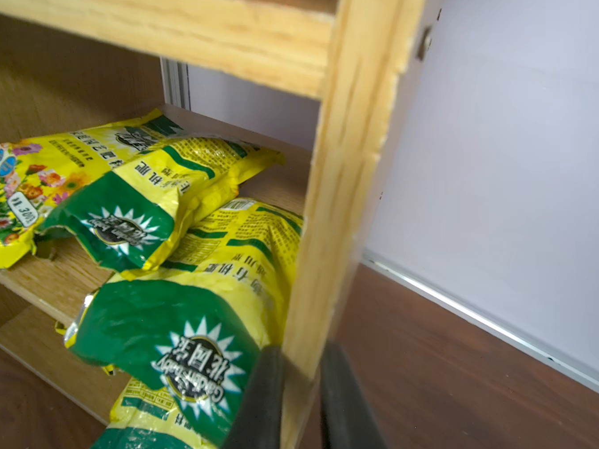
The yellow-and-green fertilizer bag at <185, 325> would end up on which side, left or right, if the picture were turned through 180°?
right
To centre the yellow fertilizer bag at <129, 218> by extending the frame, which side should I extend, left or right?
left
